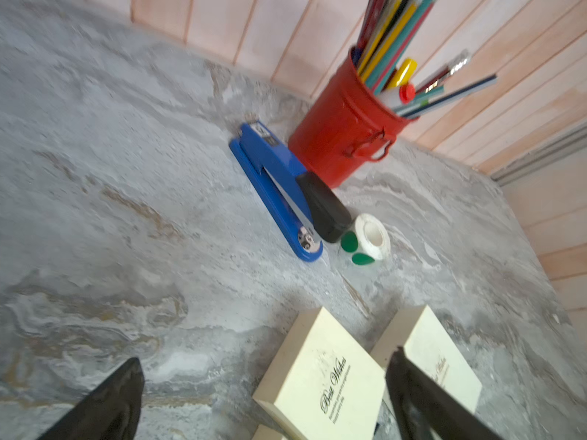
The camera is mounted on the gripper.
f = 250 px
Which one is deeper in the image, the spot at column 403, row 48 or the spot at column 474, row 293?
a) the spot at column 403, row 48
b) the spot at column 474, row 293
b)
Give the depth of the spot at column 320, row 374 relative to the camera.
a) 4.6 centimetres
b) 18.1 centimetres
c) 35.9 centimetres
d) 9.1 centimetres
b)
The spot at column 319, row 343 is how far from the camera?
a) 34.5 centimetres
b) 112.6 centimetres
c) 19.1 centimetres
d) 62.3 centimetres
c)
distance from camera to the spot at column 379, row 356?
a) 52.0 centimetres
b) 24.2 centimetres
b)
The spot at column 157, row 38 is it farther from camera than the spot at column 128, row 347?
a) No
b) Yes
b)
